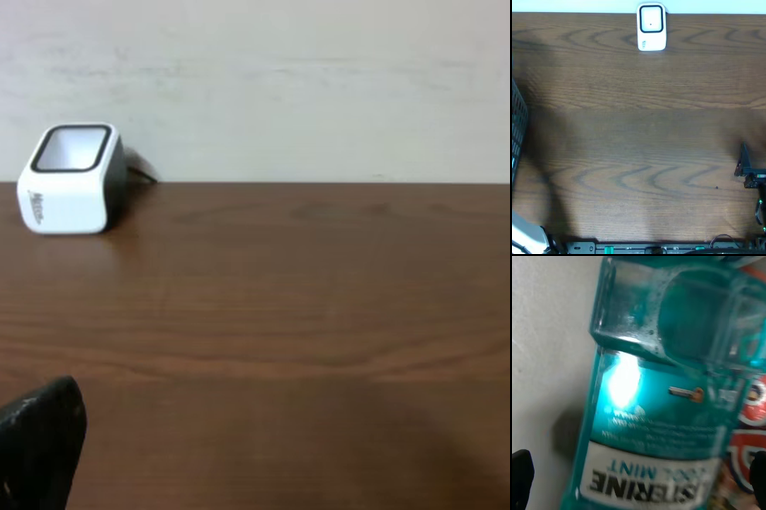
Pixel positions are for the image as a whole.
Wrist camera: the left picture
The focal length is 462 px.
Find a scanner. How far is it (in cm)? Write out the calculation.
Location: (71, 180)
Edge pixels: (19, 178), (126, 178)
Apparent span = 126 - 19 = 107 px
Physical span ≈ 10.9 cm
Distance from the camera = focal length * physical span / apparent span = 462 * 10.9 / 107 = 47.1 cm
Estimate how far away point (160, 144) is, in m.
0.581
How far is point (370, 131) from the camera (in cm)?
57.6
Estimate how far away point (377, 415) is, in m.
0.290
